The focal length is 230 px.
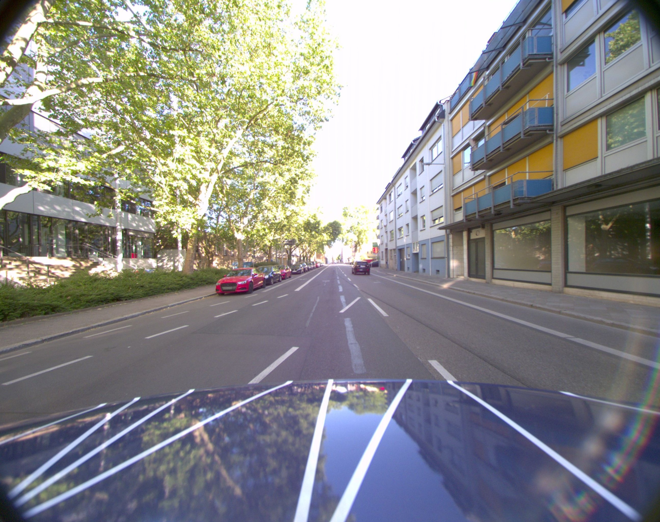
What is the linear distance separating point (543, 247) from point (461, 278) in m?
4.79

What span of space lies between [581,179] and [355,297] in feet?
30.5

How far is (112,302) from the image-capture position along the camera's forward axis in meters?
9.33

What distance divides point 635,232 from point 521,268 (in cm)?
647

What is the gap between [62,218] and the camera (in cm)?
1836

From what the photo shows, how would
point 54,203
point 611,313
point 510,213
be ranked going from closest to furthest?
point 611,313, point 510,213, point 54,203

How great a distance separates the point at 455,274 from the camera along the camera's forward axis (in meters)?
16.9

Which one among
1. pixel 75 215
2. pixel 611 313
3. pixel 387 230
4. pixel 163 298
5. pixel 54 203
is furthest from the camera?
pixel 387 230

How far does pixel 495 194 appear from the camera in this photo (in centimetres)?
1038

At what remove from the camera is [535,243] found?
501 inches

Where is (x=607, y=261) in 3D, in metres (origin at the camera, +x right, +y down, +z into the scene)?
(15.17, -0.13, 12.72)

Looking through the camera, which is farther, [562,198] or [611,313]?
[562,198]

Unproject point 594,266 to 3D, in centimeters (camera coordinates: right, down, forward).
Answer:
(1448, 18, 1273)

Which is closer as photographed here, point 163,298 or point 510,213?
point 510,213

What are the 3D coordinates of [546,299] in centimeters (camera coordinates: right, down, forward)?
(791, 132, 853)

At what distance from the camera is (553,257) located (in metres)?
9.14

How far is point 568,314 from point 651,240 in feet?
54.0

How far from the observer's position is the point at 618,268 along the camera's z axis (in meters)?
12.7

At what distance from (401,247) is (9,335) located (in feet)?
99.2

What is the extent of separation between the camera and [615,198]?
7.22 metres

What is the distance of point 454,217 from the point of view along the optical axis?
16.8m

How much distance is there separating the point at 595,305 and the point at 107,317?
52.5ft

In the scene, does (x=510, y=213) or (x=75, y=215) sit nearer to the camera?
(x=510, y=213)
